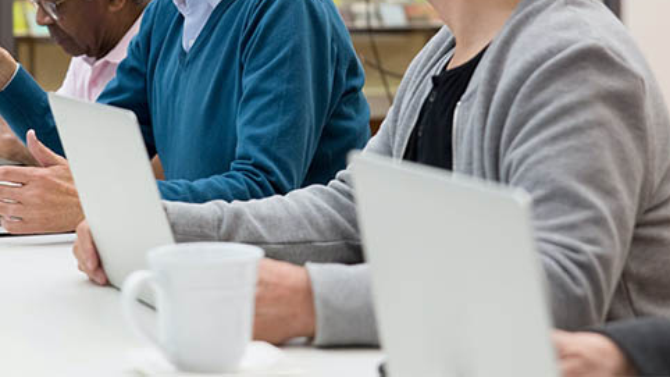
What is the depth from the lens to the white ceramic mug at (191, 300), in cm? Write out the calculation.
Edges: (123, 306), (254, 306)
True span parallel to the image plane ≈ 11.3 cm
Apparent span = 254 − 123 = 131 px
Focal length ≈ 1340 px
Depth = focal length × true span / apparent span = 1340 × 11.3 / 131 = 115.6 cm
